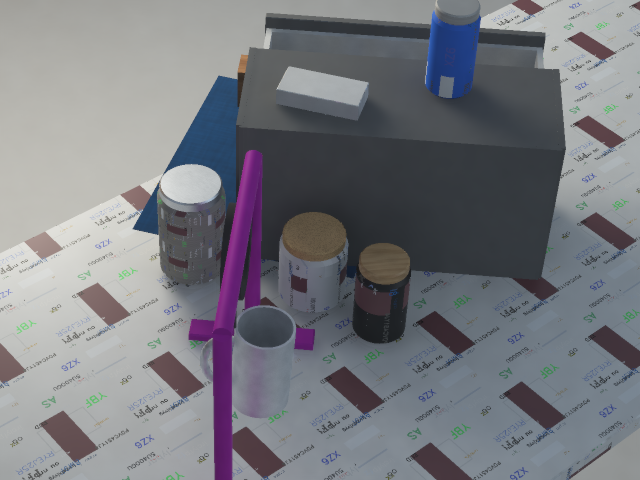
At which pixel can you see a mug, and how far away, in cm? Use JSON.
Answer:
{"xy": [259, 365], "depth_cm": 166.2}

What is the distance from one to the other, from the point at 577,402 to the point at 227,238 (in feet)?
1.66

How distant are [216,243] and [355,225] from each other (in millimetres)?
185

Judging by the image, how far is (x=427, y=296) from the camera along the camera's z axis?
200.5cm

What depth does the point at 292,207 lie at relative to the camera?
77.87 inches

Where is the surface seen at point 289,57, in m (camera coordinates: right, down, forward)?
(-0.041, -0.243, 2.006)

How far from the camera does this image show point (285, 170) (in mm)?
1936

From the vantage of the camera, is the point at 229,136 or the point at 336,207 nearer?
the point at 336,207

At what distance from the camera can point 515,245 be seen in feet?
6.55

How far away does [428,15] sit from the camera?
396.5 centimetres

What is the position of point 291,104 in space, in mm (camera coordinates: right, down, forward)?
(-36, -173, 1923)

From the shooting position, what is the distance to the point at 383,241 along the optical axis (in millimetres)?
2008

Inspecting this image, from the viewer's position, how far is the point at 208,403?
1.85 meters

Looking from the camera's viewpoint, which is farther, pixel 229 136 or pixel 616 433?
pixel 229 136

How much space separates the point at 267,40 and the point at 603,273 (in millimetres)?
560

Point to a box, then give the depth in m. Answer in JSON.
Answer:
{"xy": [322, 93], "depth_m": 1.911}

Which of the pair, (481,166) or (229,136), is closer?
(481,166)

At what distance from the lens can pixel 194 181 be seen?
1.94 meters

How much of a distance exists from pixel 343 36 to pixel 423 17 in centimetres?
190.2
